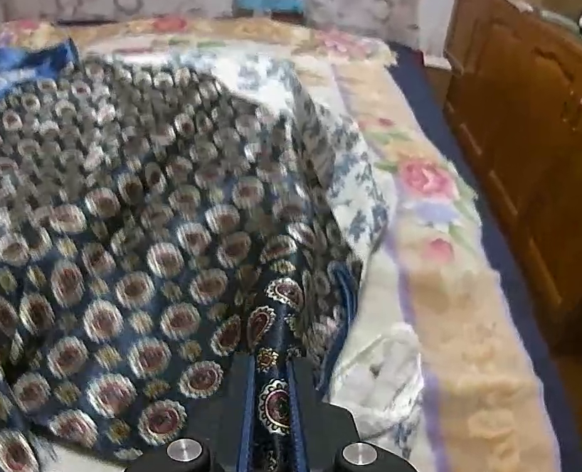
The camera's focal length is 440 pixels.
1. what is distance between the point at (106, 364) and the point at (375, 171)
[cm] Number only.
65.7
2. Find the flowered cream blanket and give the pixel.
(450, 279)
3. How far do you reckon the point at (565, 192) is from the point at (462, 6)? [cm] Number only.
116.4
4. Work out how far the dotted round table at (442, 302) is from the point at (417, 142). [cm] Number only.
no dotted round table in view
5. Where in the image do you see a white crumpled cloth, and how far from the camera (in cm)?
(386, 372), 39.5 centimetres
